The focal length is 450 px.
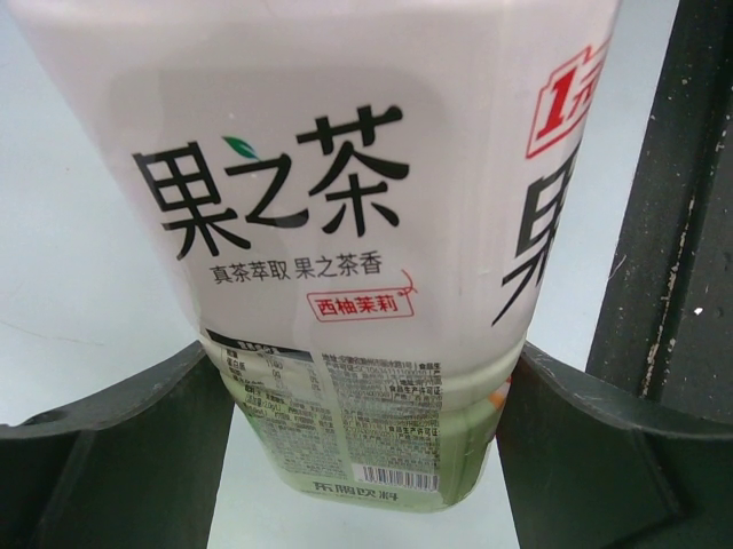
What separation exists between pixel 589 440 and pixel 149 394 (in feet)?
0.272

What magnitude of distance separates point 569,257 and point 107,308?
35.2cm

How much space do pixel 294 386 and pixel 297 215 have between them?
0.155 ft

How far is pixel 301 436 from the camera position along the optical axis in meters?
0.117

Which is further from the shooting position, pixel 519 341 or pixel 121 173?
pixel 519 341

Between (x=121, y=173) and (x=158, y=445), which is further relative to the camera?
(x=158, y=445)

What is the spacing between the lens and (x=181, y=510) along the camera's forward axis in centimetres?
9.8

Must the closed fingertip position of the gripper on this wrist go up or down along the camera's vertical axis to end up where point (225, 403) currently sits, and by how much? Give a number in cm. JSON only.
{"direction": "down", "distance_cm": 1.8}

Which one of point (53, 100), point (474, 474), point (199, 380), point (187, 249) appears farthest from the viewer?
point (53, 100)

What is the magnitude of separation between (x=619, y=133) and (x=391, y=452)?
0.725 feet

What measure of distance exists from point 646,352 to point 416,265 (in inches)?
8.14

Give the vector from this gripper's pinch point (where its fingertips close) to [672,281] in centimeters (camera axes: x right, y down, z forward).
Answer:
(15.4, -1.6, 7.4)

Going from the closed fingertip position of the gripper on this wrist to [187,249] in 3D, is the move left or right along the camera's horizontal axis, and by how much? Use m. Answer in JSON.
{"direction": "left", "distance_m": 0.028}

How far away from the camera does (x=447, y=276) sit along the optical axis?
68 mm

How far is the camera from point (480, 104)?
5.2cm

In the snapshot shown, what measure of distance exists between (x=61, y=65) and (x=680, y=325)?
0.254 meters

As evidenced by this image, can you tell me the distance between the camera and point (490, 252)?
0.066 m

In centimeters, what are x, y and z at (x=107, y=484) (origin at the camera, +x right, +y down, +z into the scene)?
(-4.2, 3.3, 7.0)

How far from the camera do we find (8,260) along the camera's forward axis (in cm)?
43.0

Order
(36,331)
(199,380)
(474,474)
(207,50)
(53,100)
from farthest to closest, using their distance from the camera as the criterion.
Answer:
1. (53,100)
2. (36,331)
3. (474,474)
4. (199,380)
5. (207,50)

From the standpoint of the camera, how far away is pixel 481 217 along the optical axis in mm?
62

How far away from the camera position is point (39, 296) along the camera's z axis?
404 millimetres

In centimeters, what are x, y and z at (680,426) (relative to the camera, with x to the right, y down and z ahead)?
(4.6, 2.2, 6.6)

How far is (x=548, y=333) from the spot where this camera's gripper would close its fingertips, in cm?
13.4

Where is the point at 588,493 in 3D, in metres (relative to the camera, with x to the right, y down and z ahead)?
(0.039, 0.038, 0.079)

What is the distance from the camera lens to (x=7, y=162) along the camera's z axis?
0.458 metres

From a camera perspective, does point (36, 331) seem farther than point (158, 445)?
Yes
